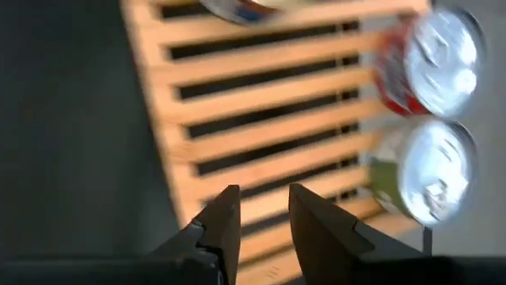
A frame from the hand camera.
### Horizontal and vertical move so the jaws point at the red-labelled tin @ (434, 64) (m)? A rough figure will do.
Right by 0.14 metres and up by 0.05 metres

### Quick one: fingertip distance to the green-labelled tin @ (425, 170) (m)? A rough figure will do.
Roughly 0.18 metres

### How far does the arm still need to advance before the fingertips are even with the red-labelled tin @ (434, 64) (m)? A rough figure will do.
Roughly 0.12 metres

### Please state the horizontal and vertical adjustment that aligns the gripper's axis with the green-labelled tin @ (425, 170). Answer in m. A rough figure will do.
Right by 0.14 metres and down by 0.03 metres

